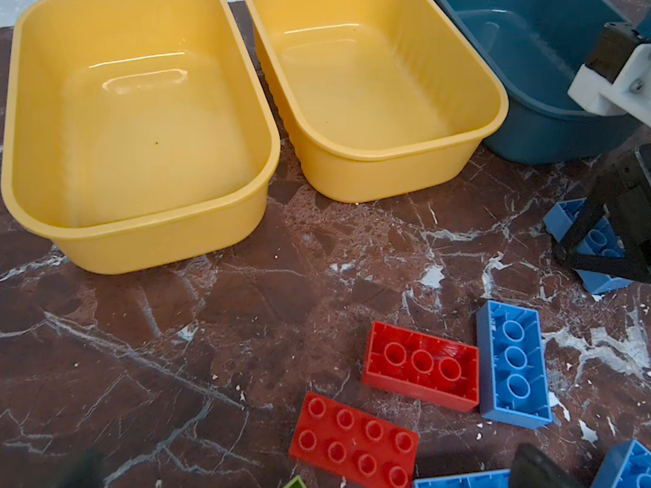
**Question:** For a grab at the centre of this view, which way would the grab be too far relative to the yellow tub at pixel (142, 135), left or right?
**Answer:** right

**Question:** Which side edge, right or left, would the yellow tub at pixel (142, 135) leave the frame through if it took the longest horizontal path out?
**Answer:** right

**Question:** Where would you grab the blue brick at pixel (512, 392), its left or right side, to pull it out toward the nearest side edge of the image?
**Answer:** right

